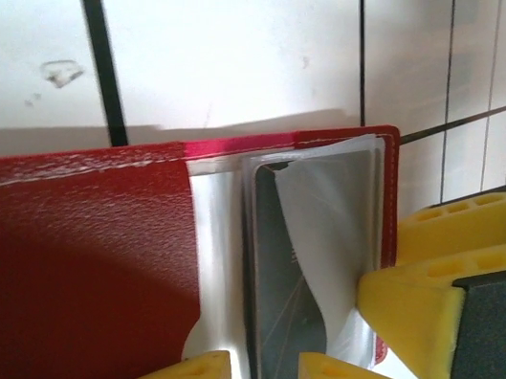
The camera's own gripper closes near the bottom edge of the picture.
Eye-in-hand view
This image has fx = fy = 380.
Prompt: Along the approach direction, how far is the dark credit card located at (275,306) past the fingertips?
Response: The forward distance from the fingertips along the gripper's pointing direction to the dark credit card located at (275,306) is 0.01 m.

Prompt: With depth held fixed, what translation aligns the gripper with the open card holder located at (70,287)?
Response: Getting the TCP in line with the open card holder located at (70,287) takes 0.04 m left and 0.03 m up.

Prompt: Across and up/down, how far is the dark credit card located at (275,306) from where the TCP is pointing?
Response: The lateral and vertical move bringing the gripper in line with the dark credit card located at (275,306) is 0.00 m right and 0.01 m up.

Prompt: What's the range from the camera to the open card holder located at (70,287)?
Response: From the look of it, the open card holder located at (70,287) is 0.07 m from the camera.

